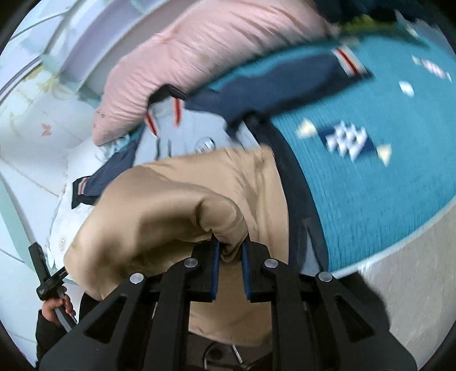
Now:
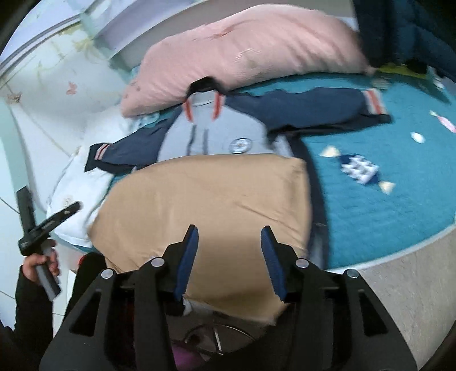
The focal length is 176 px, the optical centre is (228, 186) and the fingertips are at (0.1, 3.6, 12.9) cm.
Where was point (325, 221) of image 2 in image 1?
[316, 215]
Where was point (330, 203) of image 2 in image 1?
[318, 190]
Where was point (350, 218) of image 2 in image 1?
[346, 204]
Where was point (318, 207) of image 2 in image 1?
[303, 197]
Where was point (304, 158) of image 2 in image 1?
[276, 143]
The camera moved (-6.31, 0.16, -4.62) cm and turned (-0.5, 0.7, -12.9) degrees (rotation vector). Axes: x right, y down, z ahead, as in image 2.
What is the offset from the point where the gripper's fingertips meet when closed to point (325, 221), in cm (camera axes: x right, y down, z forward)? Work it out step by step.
Match in image 1: (316, 215)
Lens distortion: too large to triangulate
Estimated depth ≈ 25.7 cm
Right of the camera ≈ 16.3 cm
Down from the camera ≈ 6.0 cm
Offset = (right, down, depth) − fingertips = (16.3, 6.0, 25.7) − (0.1, 3.6, 12.9) = (16.2, 2.4, 12.8) cm
Is that point where the fingertips would close? no
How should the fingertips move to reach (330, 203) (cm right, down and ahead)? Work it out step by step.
Match in image 1: (318, 190)
Lens distortion: too large to triangulate
Estimated depth ≈ 27.4 cm
Right of the camera ≈ 18.2 cm
Down from the camera ≈ 3.1 cm
Offset = (right, down, depth) − fingertips = (18.2, 3.1, 27.4) − (0.1, 3.6, 12.9) = (18.1, -0.5, 14.5) cm
Is that point where the fingertips would close? no
